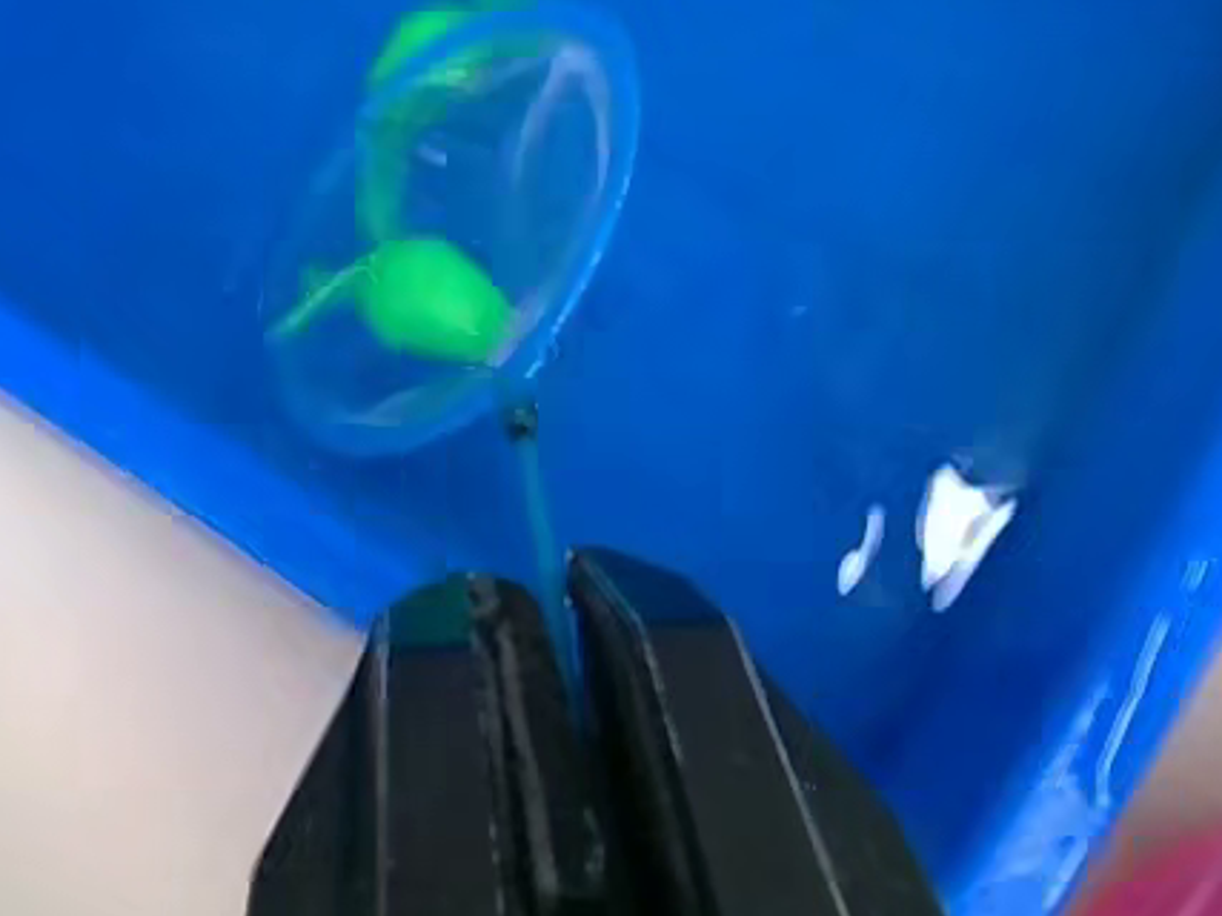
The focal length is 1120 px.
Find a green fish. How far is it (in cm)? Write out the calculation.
Pixel: (424, 296)
Endpoints: (390, 348), (404, 237)
Span in pixels = sqrt((404 - 390)^2 + (348 - 237)^2) = 112 px
Real span: about 1.7 cm
Depth = focal length * real span / span in pixels = 1120 * 1.7 / 112 = 17.0 cm
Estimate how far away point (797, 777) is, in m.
0.063
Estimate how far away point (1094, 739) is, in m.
0.106
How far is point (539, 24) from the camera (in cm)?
17.8
